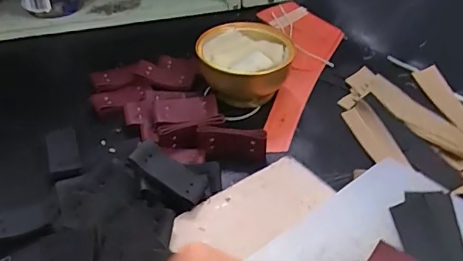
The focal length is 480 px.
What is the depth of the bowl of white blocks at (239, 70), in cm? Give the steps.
Edges: (195, 52), (295, 52)
Real span ≈ 10.5 cm
Span in the image = 295 - 195 = 100 px
Depth = focal length · real span / span in the image = 480 · 10.5 / 100 = 50.4 cm
